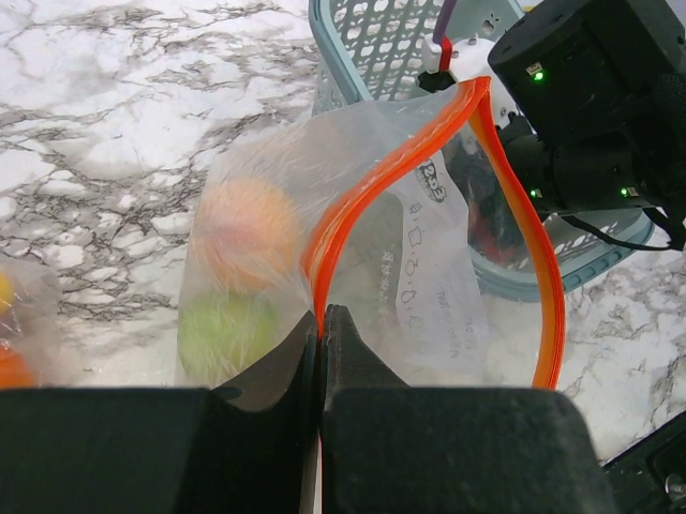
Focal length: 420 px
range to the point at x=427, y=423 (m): 0.03
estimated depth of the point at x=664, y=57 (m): 0.18
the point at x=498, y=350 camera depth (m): 0.43
